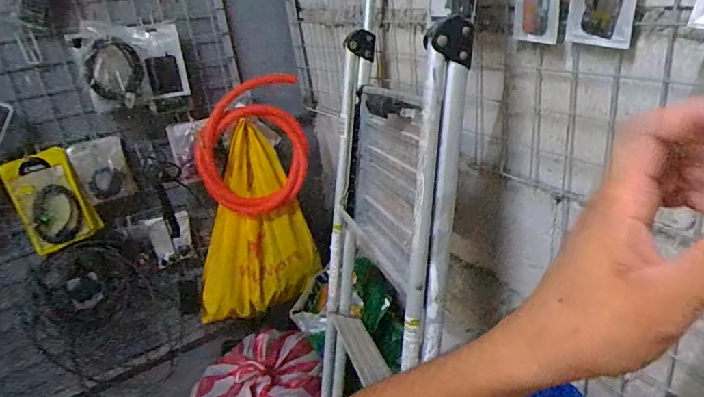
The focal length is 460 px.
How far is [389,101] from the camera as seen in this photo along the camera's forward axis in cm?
70.0

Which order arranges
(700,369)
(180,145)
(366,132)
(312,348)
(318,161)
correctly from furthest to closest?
(318,161) > (312,348) > (180,145) > (366,132) > (700,369)

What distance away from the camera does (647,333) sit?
0.206 metres

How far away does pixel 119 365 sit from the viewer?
1.146 metres

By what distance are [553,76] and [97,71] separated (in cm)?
77.9

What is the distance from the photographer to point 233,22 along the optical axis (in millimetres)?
1107

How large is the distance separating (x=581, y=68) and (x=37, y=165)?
0.891m

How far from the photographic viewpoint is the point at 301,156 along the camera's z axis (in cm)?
111.5

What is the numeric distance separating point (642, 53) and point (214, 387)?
1.032 m

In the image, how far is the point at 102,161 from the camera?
0.946m

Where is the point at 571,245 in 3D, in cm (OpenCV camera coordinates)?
(11.2, 2.4, 23.7)

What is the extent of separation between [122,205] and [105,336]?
1.140ft

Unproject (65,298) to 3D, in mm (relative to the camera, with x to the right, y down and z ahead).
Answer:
(-617, 215, 1010)

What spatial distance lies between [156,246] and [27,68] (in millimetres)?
456

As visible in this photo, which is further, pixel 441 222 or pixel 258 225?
pixel 258 225

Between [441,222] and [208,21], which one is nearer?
[441,222]

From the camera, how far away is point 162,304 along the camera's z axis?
117.6 centimetres

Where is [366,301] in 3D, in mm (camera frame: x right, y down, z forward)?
(35, 245, 1107)

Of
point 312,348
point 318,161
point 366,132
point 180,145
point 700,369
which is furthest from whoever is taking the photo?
point 318,161

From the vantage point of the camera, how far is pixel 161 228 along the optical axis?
108.3 cm

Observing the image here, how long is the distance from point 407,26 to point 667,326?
71.7cm

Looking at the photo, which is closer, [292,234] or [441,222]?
[441,222]

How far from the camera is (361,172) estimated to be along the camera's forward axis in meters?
0.895
